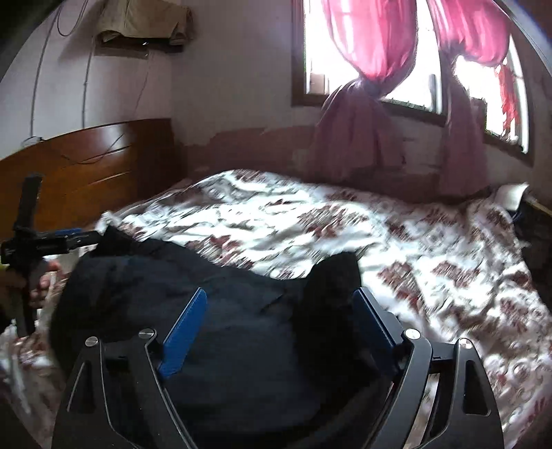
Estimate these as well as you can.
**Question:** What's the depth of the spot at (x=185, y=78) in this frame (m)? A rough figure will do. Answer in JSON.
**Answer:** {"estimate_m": 1.10}

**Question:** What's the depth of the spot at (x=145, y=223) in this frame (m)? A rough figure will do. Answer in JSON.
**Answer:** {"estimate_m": 0.73}

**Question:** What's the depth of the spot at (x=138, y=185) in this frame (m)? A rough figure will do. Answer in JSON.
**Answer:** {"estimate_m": 1.05}

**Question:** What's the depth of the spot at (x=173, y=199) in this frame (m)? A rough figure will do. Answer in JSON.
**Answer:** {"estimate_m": 0.88}

